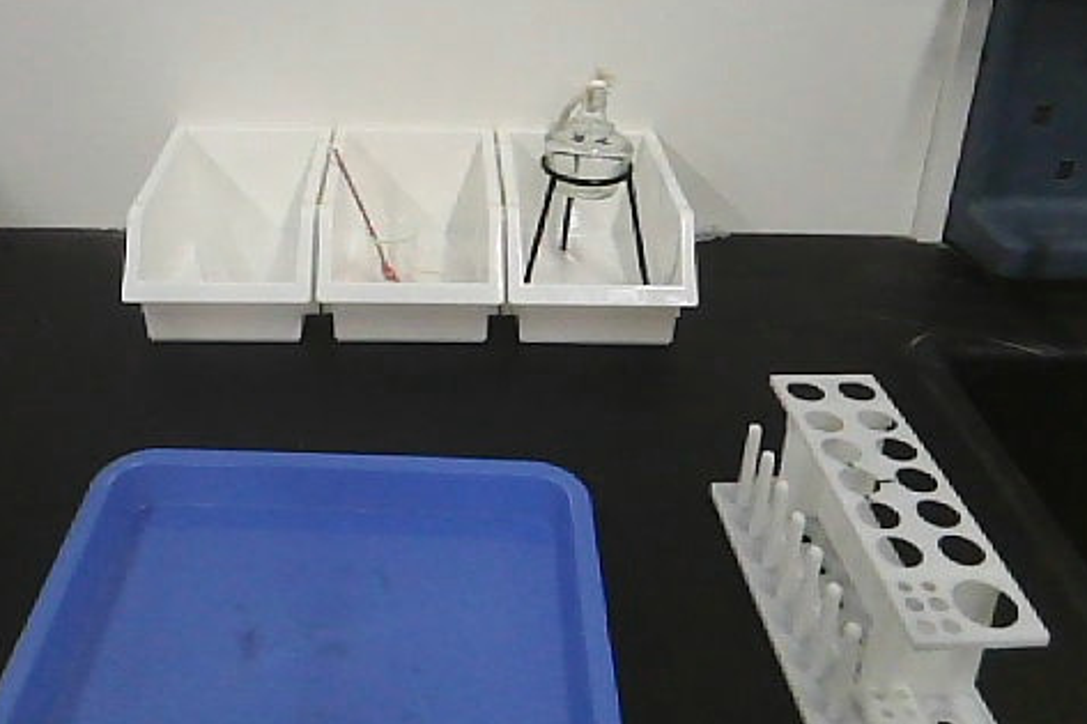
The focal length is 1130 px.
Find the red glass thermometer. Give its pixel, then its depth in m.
(384, 263), 1.046 m
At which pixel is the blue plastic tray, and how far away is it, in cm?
(191, 573), 72.6 cm
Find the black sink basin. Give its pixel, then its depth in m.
(1051, 449), 0.415 m
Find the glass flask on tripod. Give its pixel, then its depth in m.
(589, 155), 1.005 m
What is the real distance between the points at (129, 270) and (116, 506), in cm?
23.5
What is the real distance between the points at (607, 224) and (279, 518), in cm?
49.5
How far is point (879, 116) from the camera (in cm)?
110.3
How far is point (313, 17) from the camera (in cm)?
106.2
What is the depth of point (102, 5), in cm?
105.8
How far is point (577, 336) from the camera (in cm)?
95.0
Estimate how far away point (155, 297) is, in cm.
92.4
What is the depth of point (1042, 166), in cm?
108.0
